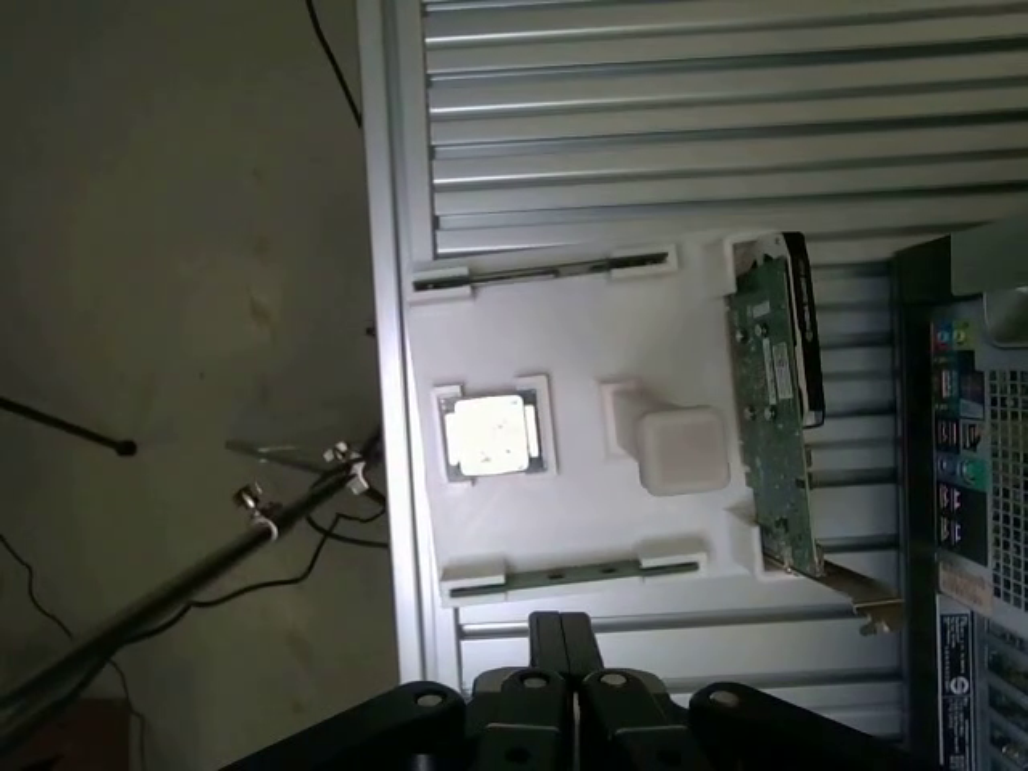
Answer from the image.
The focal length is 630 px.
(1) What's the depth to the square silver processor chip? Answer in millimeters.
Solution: Approx. 346 mm
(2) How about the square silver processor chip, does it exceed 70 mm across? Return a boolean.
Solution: False
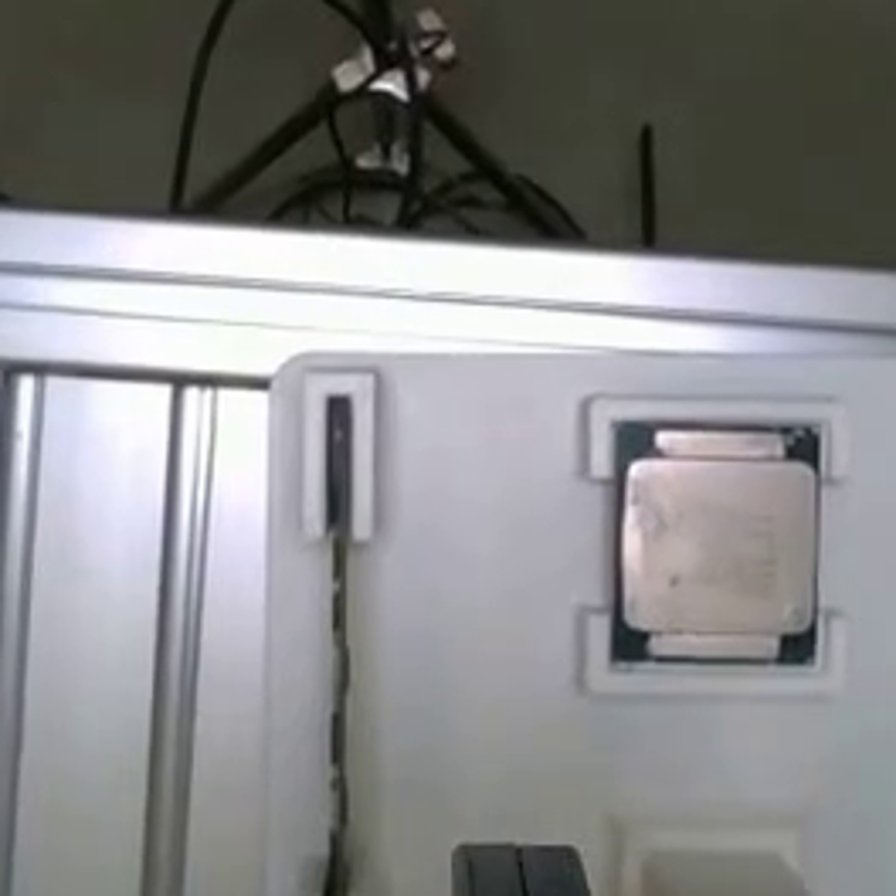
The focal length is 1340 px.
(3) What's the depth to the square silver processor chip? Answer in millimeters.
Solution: Approx. 288 mm
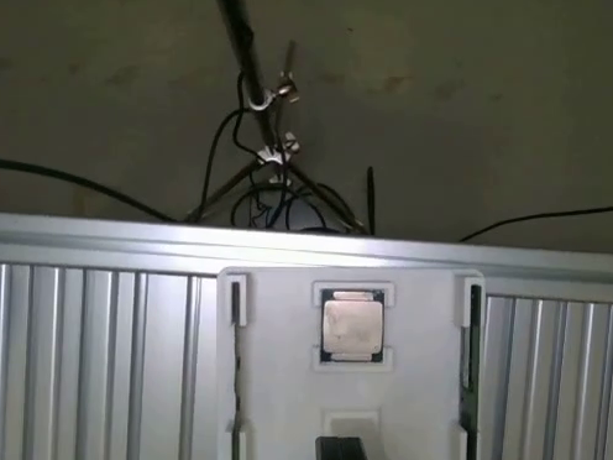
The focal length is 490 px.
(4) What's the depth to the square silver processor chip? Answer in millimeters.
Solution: Approx. 346 mm
